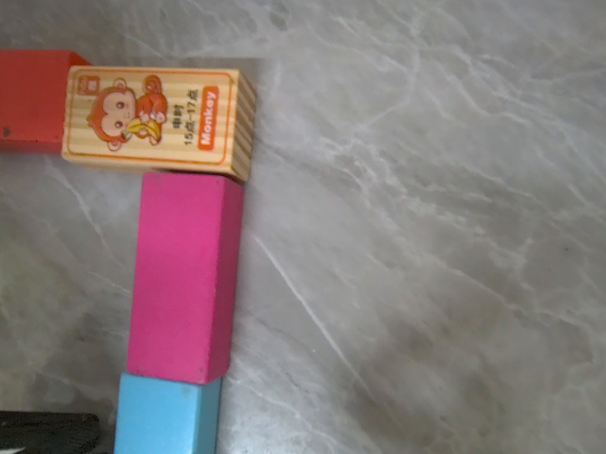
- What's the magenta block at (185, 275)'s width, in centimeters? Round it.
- It's about 3 centimeters across.
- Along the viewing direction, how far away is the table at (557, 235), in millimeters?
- Roughly 113 millimeters from the viewpoint.
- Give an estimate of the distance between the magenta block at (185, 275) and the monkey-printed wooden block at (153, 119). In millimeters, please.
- Approximately 48 millimeters.
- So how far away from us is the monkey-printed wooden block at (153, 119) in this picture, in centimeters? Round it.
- It's roughly 12 centimeters from the lens.
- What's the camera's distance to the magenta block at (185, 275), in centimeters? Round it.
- 12 centimeters.
